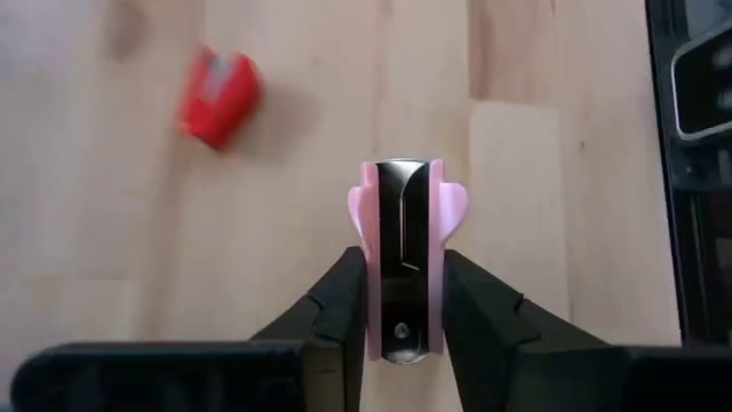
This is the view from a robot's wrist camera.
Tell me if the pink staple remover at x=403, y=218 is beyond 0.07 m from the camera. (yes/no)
Yes
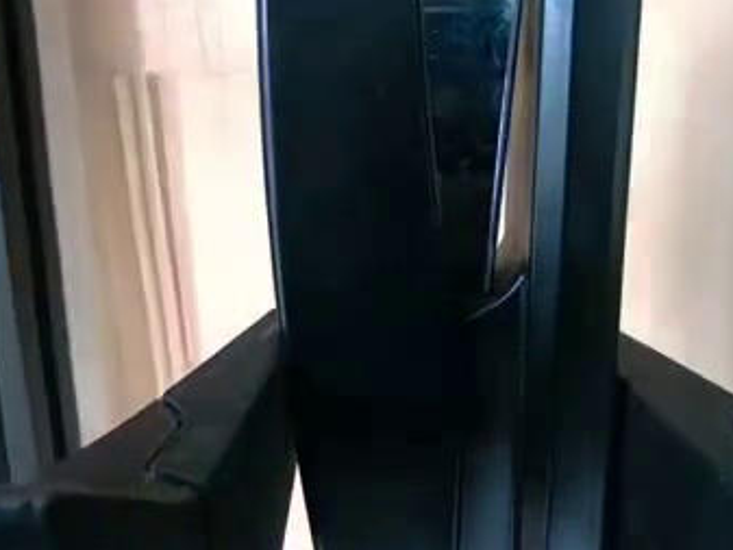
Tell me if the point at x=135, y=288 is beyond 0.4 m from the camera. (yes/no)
No
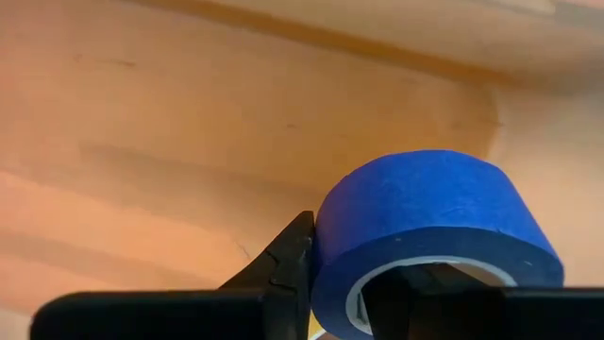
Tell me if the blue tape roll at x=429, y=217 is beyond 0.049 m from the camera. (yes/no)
Yes
